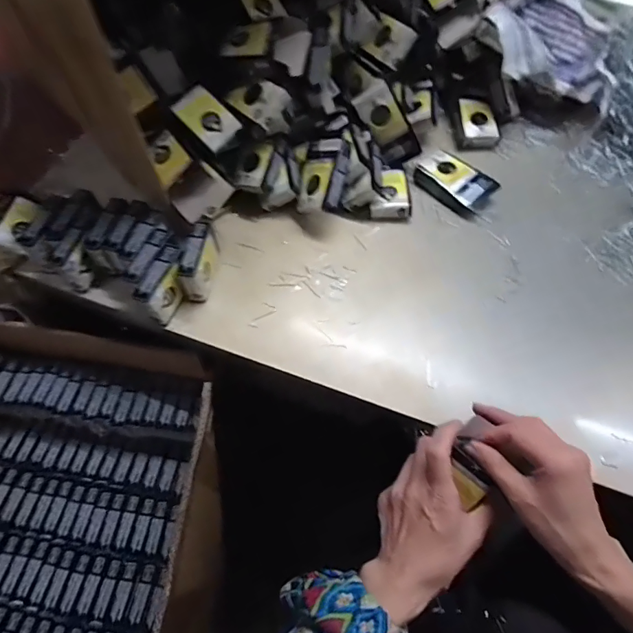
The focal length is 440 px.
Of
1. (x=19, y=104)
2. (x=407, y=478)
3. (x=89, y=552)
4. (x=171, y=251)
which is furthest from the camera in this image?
(x=19, y=104)

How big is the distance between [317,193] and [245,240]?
106 millimetres

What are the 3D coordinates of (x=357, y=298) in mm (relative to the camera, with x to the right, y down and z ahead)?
(49, -21, 515)

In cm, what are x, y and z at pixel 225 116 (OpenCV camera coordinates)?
(-10.2, -22.4, 50.3)

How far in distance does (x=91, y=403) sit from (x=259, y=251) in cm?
29.6

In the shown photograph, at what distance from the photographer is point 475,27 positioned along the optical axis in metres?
0.569

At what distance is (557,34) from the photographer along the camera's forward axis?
61.6 centimetres

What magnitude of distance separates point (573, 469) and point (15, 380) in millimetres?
648

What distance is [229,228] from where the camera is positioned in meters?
0.558

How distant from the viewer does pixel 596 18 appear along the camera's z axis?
24.18 inches

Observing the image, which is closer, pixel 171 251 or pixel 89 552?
pixel 171 251

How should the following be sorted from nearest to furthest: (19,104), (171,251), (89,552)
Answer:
(171,251) < (89,552) < (19,104)

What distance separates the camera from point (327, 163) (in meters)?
0.529

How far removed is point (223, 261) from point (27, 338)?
294 mm

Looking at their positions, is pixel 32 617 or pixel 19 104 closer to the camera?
pixel 32 617

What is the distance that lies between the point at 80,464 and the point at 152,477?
10.3 centimetres

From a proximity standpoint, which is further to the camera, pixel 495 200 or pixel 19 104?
pixel 19 104

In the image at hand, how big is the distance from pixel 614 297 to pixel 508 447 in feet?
0.877

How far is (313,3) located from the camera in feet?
1.808

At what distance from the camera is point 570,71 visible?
583mm

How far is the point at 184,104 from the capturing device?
1.642ft

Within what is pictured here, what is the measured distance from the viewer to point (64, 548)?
0.542 m

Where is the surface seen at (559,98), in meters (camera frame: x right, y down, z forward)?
(0.326, -0.291, 0.595)
